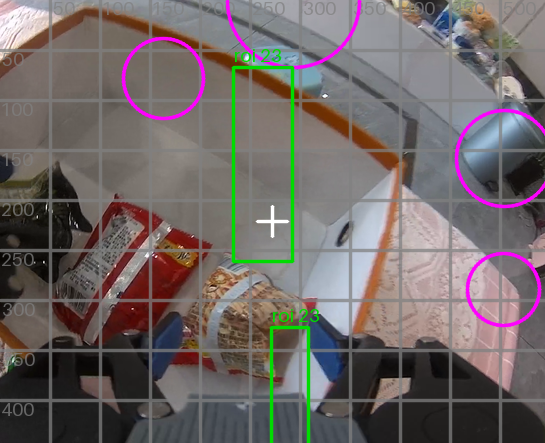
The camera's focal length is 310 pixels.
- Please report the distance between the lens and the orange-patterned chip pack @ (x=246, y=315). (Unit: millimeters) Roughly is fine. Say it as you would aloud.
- One hundred seventy-seven millimetres
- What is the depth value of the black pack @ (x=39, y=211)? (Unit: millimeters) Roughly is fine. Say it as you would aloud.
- One hundred seventy-two millimetres
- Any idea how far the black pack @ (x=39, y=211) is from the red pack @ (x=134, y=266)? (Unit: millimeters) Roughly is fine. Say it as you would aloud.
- Eighty-one millimetres
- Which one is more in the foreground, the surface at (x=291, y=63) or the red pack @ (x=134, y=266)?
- The red pack @ (x=134, y=266)
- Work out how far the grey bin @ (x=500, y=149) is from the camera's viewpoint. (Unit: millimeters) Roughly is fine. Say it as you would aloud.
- One thousand sixty-two millimetres
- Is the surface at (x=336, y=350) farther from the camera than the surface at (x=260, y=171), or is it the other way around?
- The surface at (x=260, y=171)
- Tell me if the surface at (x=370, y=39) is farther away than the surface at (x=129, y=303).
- Yes
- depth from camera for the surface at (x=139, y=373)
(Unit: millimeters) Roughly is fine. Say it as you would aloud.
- Sixty-four millimetres
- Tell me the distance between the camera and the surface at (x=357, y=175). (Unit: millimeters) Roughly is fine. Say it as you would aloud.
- Two hundred twenty-three millimetres
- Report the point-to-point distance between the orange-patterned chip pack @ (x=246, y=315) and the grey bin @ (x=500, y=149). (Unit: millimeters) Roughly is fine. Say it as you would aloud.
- One thousand four hundred one millimetres
